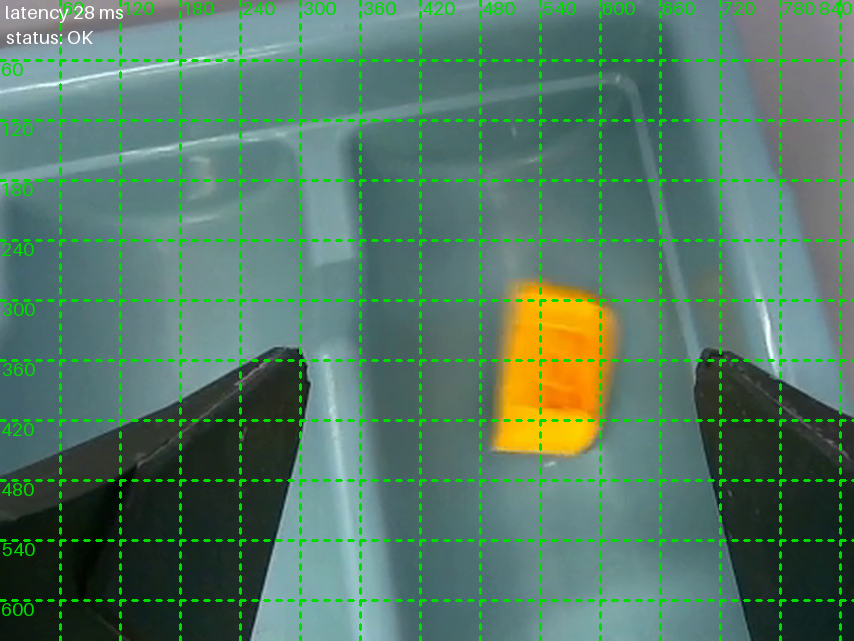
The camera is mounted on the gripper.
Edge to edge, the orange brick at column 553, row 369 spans 0.042 metres.
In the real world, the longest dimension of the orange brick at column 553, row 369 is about 0.062 metres.
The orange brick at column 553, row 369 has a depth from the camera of 0.273 metres.
